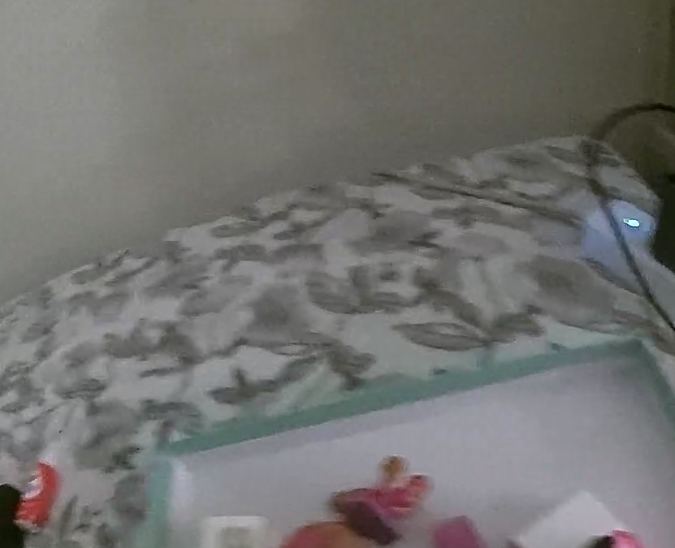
Can you tell how far the tray located at 408,392 is from the camera?
A. 26.4 centimetres B. 52.2 centimetres
A
So how far away from us is the white card located at 560,528 in this picture?
A. 36.0 centimetres B. 17.6 centimetres C. 8.6 centimetres
B
what is distance of the point at 10,430 to the camera
A. 69.8 centimetres B. 21.8 centimetres C. 124.8 centimetres D. 39.0 centimetres
D
